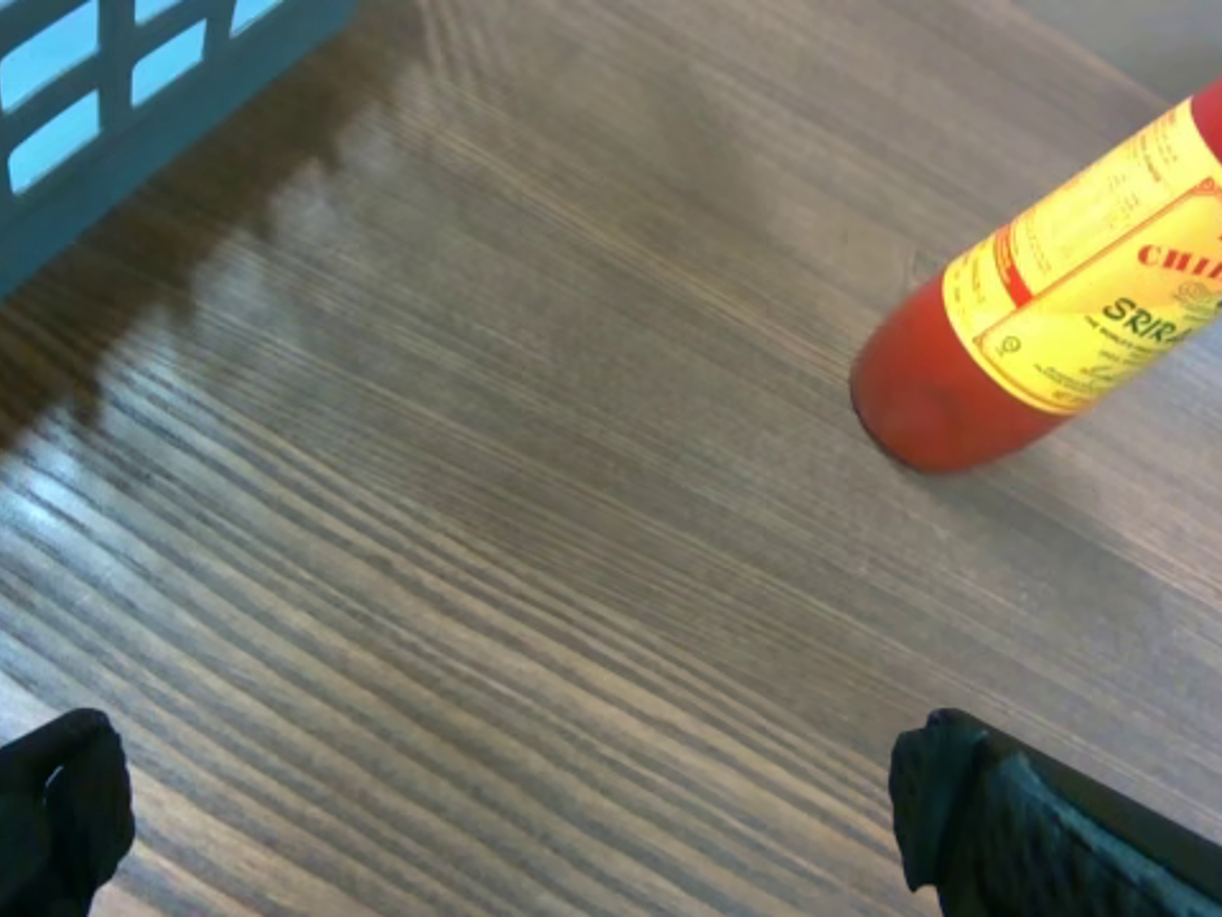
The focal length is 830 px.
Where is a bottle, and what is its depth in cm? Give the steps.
Position in the image: (1095, 243)
Edge pixels: (1074, 178), (1184, 337)
Size in the image = √((1184 − 1074)² + (337 − 178)²) = 193 px
Physical size ≈ 5.1 cm
Depth = focal length × physical size / size in the image = 830 × 5.1 / 193 = 21.9 cm
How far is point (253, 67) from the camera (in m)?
0.243
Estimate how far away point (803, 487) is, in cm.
26.4
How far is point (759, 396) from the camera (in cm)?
27.7
